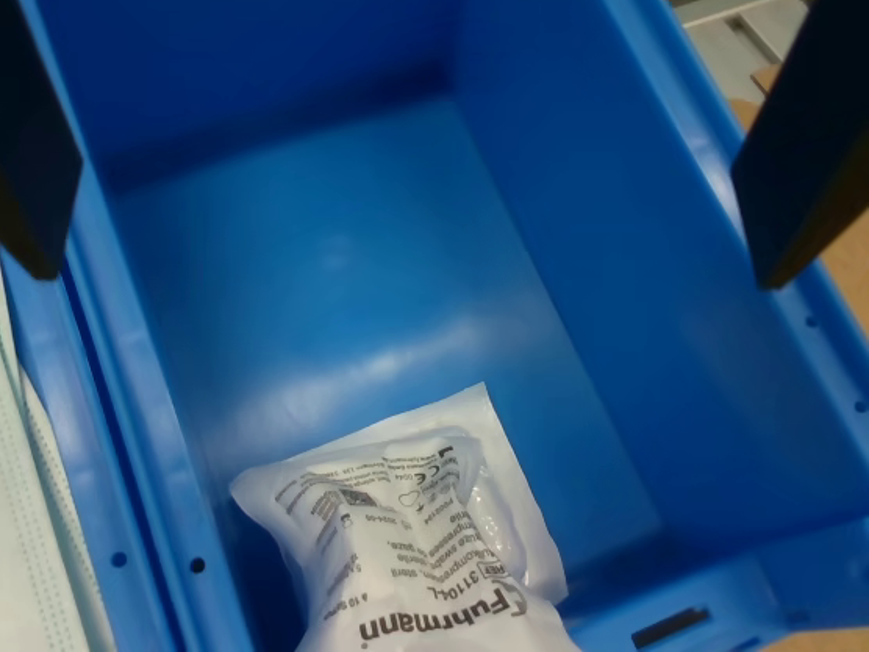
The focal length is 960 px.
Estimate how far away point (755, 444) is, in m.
0.240
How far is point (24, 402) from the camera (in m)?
0.302
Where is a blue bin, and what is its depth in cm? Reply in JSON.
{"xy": [408, 147], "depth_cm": 35.8}
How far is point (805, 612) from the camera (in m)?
0.235
